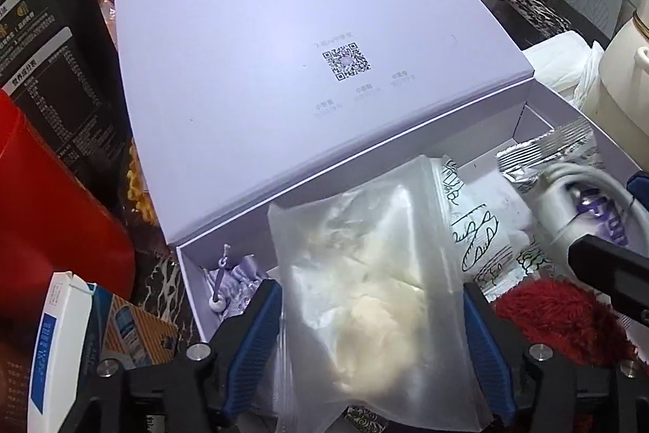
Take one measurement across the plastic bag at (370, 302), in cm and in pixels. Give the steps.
Physical size ≈ 5.9 cm
Edge pixels: (283, 312), (462, 292)
Apparent size = √((462 - 283)² + (312 - 292)²) = 180 px
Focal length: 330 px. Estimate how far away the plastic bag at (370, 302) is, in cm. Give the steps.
Depth = focal length × physical size / apparent size = 330 × 5.9 / 180 = 10.8 cm
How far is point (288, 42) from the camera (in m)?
0.153
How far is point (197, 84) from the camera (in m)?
0.141
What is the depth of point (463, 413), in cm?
8.9
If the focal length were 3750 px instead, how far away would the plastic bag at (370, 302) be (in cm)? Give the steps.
Depth = focal length × physical size / apparent size = 3750 × 5.9 / 180 = 122.9 cm
